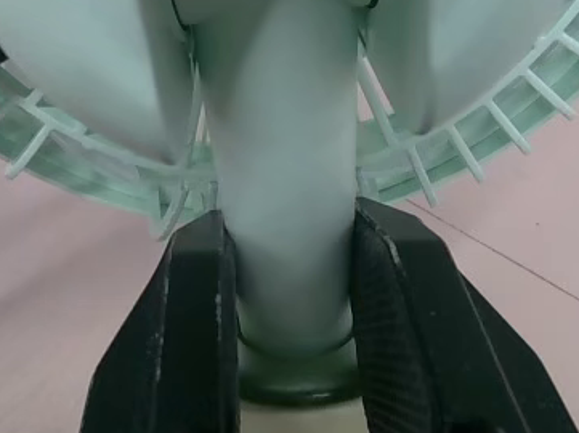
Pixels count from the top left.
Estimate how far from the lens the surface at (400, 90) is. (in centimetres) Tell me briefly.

The depth of the surface at (400, 90) is 6.7 centimetres.

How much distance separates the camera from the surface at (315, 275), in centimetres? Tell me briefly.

From the lens, the surface at (315, 275) is about 8.8 centimetres away.

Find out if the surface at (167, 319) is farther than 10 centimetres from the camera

nope

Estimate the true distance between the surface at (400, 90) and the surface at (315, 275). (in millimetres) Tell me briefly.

Measured point to point, the surface at (400, 90) and the surface at (315, 275) are 31 millimetres apart.

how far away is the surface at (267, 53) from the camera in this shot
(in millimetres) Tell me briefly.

Along the camera's viewing axis, the surface at (267, 53) is 65 millimetres out.

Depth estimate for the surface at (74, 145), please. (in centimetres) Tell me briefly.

Seen from the camera, the surface at (74, 145) lies at a depth of 10.1 centimetres.

